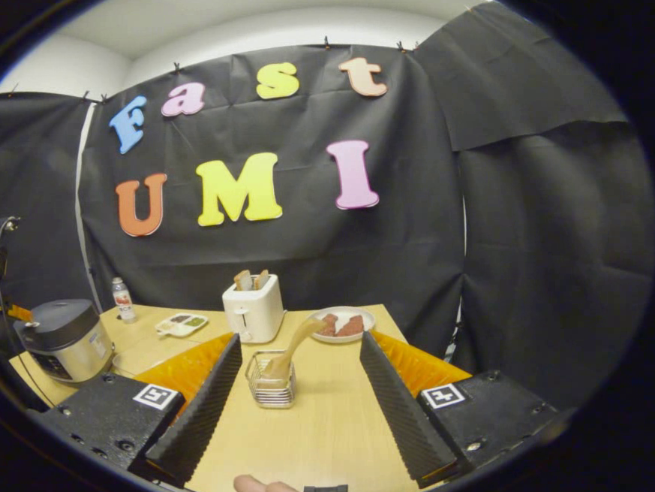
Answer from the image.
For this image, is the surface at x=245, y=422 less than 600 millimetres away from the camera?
Yes.
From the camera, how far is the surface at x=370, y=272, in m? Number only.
0.939
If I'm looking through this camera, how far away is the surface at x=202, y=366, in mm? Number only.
96
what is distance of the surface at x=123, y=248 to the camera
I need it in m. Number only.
0.823
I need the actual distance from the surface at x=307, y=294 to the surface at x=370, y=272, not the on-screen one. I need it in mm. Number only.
268
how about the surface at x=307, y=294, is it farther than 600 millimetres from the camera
Yes.
